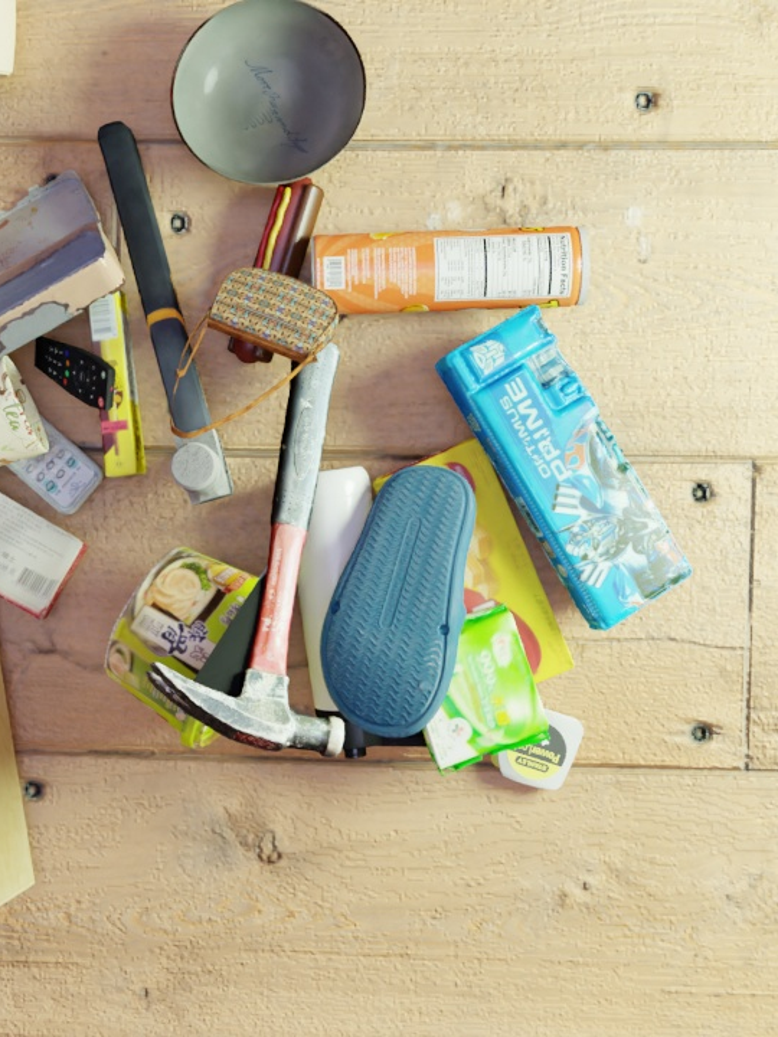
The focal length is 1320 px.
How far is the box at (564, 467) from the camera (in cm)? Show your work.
Edges: (482, 332), (644, 604)
Actual size across the view ≈ 24.8 cm
Apparent size = sqrt((644 - 482)^2 + (604 - 332)^2) = 317 px
Depth = focal length * actual size / apparent size = 1320 * 24.8 / 317 = 103.3 cm
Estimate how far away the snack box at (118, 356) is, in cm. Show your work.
Edges: (105, 296), (126, 477)
Actual size across the view ≈ 14.5 cm
Apparent size = sqrt((126 - 105)^2 + (477 - 296)^2) = 182 px
Depth = focal length * actual size / apparent size = 1320 * 14.5 / 182 = 105.2 cm
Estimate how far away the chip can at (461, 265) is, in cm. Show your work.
Edges: (300, 277), (587, 268)
Actual size across the view ≈ 22.5 cm
Apparent size = sqrt((587 - 300)^2 + (277 - 268)^2) = 287 px
Depth = focal length * actual size / apparent size = 1320 * 22.5 / 287 = 103.5 cm
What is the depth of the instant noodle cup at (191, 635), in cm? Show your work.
Edges: (239, 568), (182, 744)
Actual size across the view ≈ 14.4 cm
Apparent size = sqrt((239 - 182)^2 + (744 - 568)^2) = 185 px
Depth = focal length * actual size / apparent size = 1320 * 14.4 / 185 = 102.7 cm
